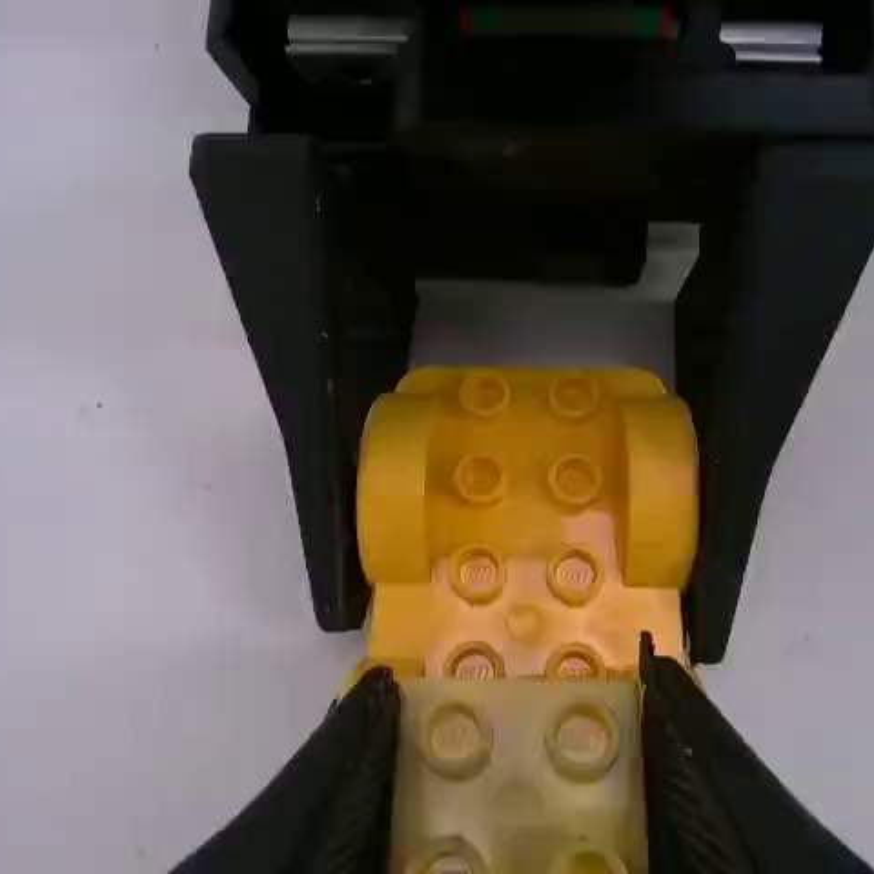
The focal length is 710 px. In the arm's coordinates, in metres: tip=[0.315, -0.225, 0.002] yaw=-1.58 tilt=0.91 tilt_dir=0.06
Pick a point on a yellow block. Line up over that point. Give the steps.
Yellow block: pixel (528, 496)
Spot straight below the gripper: (521, 701)
Offset right in the picture ≈ 0.000 m
Offset up in the picture ≈ 0.034 m
Picture right, in the arm's axes = (cos(yaw), sin(yaw)) = (cos(-1.58), sin(-1.58)) = (-0.009, -1.000)
Picture up, in the arm's axes = (-sin(yaw), cos(yaw)) = (1.000, -0.009)
Move = offset right * picture right + offset up * picture up = 0.000 * (-0.009, -1.000) + 0.034 * (1.000, -0.009) = (0.034, 0.000) m
Target = tip + move = (0.315, -0.225) + (0.034, 0.000) = (0.349, -0.225) m
Length of the move = sqrt(0.034^2 + 0.000^2) = 0.034 m
Lined up before the move (within 0.02 m)? 0.034 >= 0.02, so no
